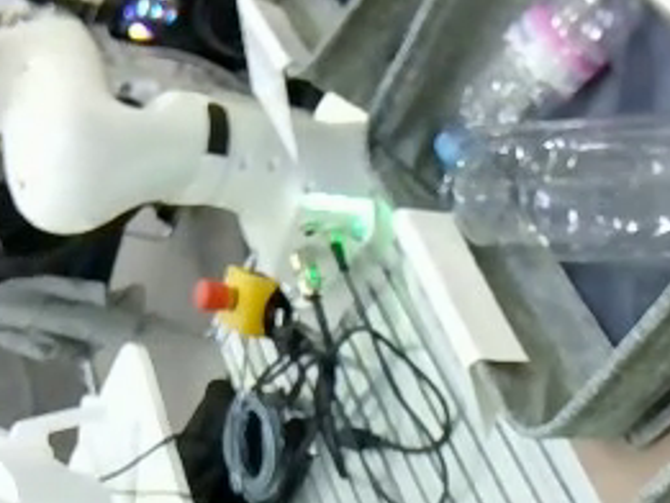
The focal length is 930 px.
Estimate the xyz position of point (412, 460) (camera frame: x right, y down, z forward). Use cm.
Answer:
(7.6, 20.5, 90.8)

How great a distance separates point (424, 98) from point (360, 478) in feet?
1.560

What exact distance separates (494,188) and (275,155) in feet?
1.302

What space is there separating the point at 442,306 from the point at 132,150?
1.503 ft

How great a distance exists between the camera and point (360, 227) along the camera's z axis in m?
0.979

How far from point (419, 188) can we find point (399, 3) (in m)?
0.138

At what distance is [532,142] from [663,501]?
26.8cm

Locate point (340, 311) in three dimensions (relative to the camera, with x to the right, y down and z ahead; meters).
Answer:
(0.006, 0.065, 1.019)

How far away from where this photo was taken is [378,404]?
966 millimetres

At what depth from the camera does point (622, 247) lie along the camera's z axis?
1.732ft

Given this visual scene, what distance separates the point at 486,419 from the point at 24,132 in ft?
1.645

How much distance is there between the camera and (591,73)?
0.565 metres

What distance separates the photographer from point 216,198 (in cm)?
99.8

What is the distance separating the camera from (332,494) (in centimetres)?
101.3

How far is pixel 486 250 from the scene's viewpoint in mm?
624

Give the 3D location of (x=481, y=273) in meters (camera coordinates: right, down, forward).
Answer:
(0.093, 0.013, 0.593)

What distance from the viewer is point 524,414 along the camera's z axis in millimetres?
495

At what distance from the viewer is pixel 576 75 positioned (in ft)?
1.847
